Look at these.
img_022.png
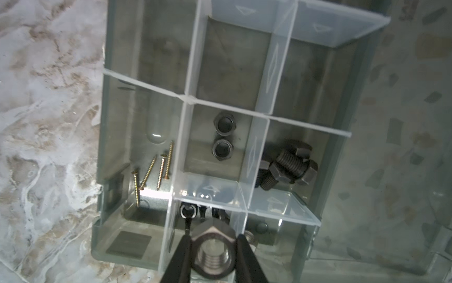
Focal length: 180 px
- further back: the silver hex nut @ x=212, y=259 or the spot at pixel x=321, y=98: the spot at pixel x=321, y=98
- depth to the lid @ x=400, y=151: 208 mm
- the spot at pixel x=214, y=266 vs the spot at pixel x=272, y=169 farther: the spot at pixel x=272, y=169
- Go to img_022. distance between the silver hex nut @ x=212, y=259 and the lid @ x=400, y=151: 237 mm
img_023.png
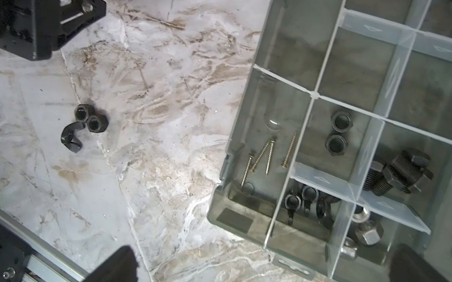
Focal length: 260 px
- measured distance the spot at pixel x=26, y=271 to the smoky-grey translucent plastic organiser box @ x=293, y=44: 475 mm
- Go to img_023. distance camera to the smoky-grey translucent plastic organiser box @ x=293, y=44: 273 mm
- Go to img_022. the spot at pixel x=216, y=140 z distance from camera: 189 mm
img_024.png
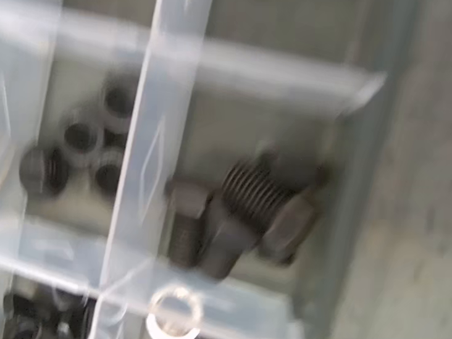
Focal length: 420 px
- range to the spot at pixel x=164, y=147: 166 mm
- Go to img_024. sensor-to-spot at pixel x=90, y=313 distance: 175 mm
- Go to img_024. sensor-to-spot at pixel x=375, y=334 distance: 171 mm
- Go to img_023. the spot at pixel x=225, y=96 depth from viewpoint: 307 mm
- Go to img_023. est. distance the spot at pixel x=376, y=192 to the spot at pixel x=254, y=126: 144 mm
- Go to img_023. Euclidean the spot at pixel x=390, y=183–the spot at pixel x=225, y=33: 229 mm
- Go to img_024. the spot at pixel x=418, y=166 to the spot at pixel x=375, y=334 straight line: 65 mm
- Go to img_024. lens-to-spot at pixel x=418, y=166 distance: 171 mm
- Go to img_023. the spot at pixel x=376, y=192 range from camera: 254 mm
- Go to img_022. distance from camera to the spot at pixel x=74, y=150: 180 mm
